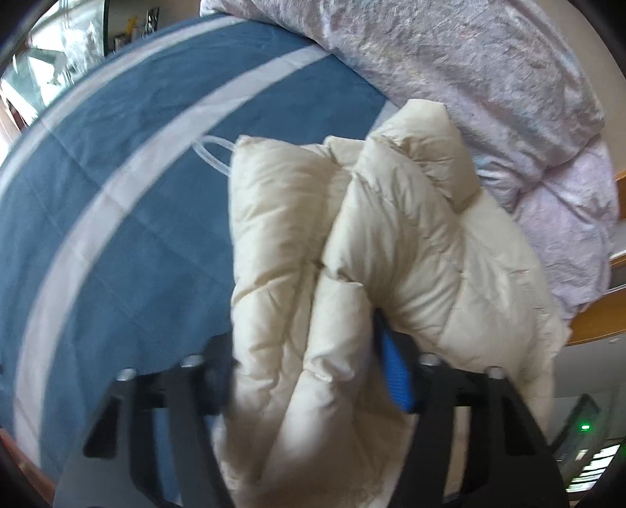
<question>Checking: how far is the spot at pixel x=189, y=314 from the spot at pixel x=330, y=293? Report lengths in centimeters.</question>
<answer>7.6 cm</answer>
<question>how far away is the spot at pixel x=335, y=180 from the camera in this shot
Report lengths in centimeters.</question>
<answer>11.7 cm</answer>
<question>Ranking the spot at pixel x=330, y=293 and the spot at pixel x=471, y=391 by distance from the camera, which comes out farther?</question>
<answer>the spot at pixel x=330, y=293</answer>
